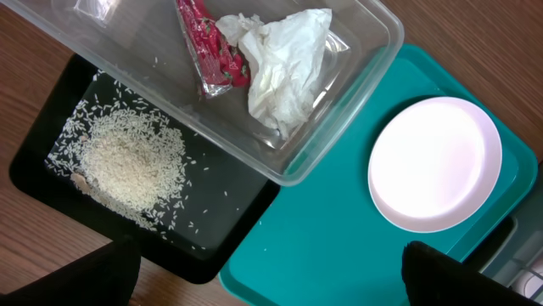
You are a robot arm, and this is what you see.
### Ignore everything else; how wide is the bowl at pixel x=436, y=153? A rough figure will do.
189 millimeters

